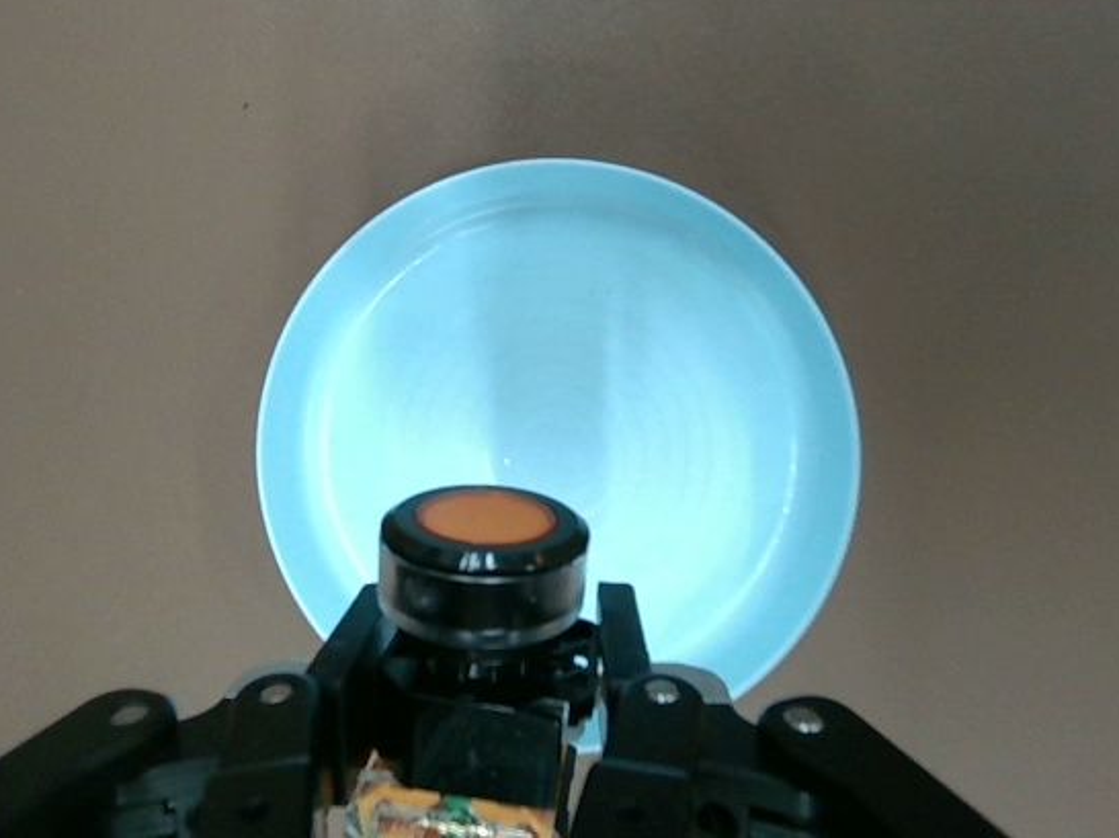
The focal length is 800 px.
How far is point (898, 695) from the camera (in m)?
0.26
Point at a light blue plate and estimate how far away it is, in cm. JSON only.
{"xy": [570, 330], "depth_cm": 25.6}
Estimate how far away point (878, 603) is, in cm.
26.3
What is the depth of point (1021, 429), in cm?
25.6
